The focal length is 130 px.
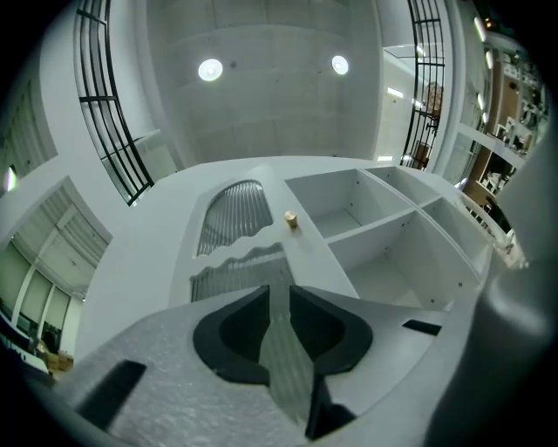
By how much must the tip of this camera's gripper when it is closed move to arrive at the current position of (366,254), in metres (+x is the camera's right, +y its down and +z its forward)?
(0.295, 0.061, 0.294)

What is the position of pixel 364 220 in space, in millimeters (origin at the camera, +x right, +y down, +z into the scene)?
(417, -7, 587)

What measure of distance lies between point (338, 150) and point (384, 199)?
4900 mm

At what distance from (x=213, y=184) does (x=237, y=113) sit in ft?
11.09

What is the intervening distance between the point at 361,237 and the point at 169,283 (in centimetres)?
75.7

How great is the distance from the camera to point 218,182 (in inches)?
45.53

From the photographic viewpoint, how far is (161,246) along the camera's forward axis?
0.62 m

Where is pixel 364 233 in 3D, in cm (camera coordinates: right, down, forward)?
(20.9, 2.9, 29.3)

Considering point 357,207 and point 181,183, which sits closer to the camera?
point 357,207

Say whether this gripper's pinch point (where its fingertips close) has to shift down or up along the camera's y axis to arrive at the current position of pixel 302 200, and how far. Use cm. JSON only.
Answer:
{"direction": "up", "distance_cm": 15.0}

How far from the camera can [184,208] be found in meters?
0.90

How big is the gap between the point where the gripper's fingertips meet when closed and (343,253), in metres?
0.28

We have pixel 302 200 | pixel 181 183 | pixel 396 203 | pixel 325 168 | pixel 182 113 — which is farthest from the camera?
pixel 182 113

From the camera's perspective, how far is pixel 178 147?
7.926 feet

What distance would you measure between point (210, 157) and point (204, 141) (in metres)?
0.53

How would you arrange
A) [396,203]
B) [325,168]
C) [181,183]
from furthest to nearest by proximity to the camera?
[181,183] > [325,168] > [396,203]

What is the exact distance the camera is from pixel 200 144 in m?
3.31

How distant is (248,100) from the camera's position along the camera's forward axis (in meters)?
2.86

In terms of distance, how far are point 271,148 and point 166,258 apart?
167.83 inches

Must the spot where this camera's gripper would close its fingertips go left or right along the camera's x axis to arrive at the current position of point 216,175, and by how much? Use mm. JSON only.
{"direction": "left", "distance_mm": 706}

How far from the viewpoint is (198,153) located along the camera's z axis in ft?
11.30

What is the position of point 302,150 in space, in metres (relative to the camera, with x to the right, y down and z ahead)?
(0.768, -2.423, 4.137)

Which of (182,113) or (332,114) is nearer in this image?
(182,113)

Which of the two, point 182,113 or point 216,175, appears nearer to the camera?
point 216,175

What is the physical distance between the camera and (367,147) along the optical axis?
3.41 meters

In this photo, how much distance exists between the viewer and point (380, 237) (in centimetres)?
35.1

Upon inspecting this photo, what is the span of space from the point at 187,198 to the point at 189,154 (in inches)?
119.37
